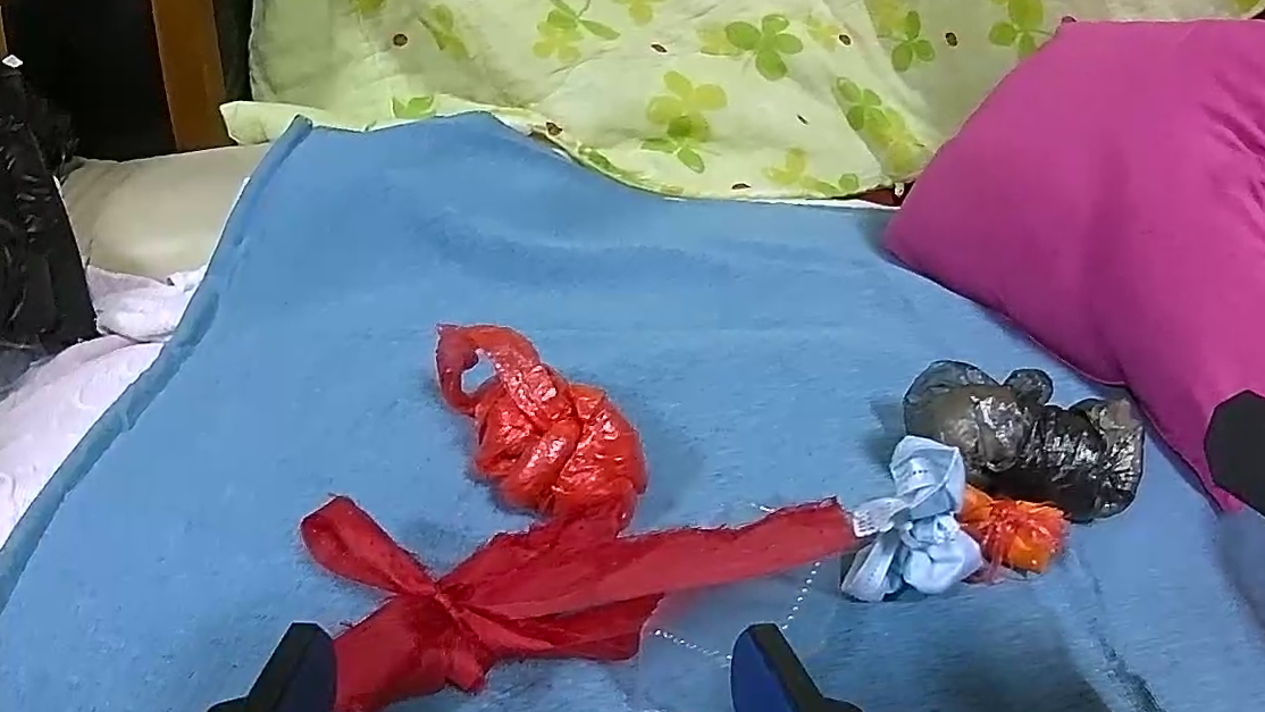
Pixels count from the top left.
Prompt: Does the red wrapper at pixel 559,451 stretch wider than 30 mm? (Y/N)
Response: Y

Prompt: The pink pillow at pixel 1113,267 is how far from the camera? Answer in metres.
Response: 0.306

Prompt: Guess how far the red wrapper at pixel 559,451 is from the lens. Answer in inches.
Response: 11.1

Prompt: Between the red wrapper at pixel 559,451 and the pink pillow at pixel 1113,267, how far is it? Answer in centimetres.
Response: 36.7

